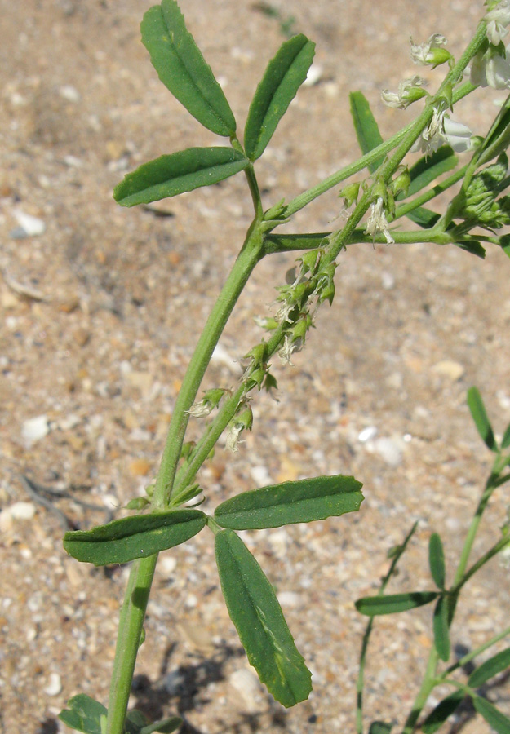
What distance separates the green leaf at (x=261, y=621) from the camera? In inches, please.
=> 4.8
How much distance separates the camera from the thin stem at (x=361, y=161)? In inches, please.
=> 4.7
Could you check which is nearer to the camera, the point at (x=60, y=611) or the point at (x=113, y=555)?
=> point at (x=113, y=555)
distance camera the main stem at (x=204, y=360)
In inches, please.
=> 5.0
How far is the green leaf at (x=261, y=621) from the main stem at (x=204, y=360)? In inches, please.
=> 1.2
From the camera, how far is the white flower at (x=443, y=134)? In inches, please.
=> 4.5
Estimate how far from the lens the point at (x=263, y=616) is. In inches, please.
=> 4.8
